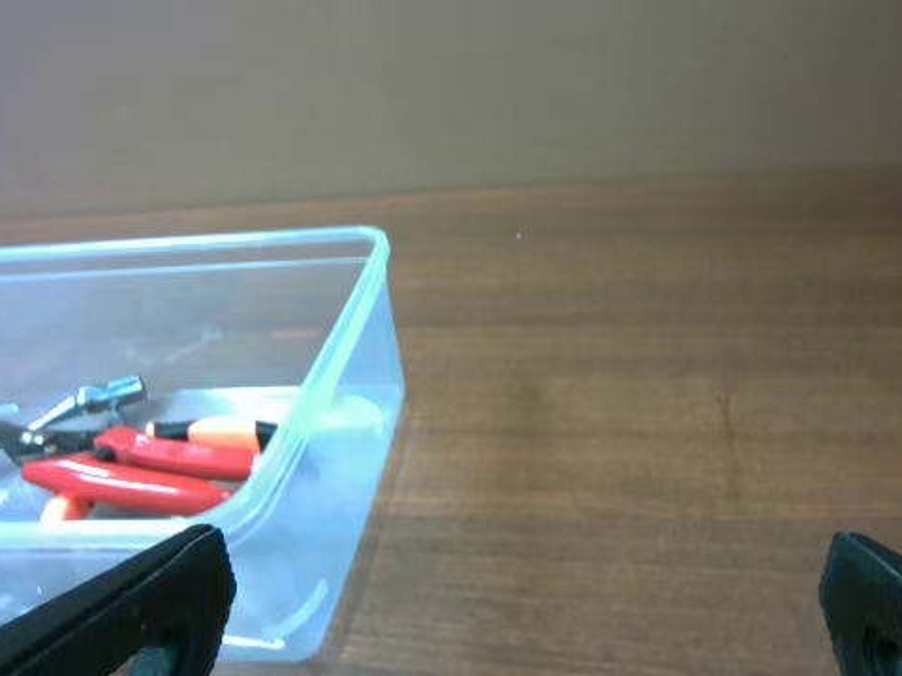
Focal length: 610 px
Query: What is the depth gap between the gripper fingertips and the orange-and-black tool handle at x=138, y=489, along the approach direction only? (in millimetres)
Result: 141 mm.
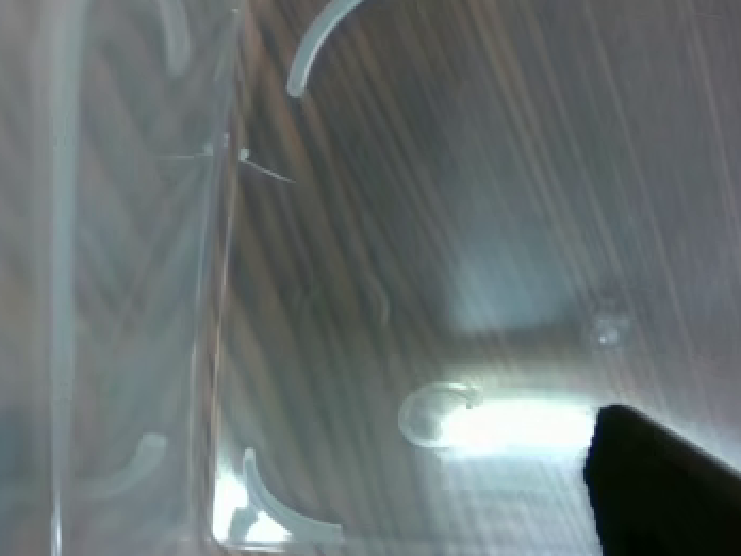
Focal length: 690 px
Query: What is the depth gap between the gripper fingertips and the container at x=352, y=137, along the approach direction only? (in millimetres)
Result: 54 mm.
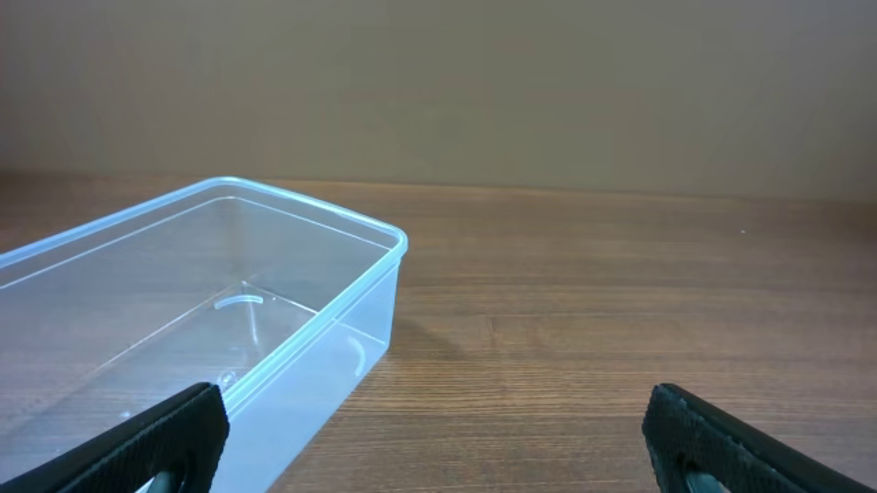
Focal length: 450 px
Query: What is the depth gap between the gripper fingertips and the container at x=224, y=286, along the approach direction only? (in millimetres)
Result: 253 mm.
